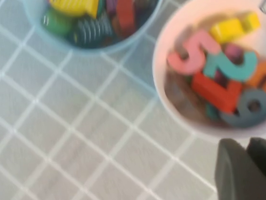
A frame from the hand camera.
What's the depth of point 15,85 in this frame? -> Around 298 mm
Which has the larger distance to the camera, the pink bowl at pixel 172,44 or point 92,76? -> Point 92,76
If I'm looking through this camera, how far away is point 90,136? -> Around 279 mm
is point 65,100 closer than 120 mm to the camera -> Nope
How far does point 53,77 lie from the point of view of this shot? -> Around 289 mm
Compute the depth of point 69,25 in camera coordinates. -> Around 256 mm
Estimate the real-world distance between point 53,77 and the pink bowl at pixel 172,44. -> Around 125 mm
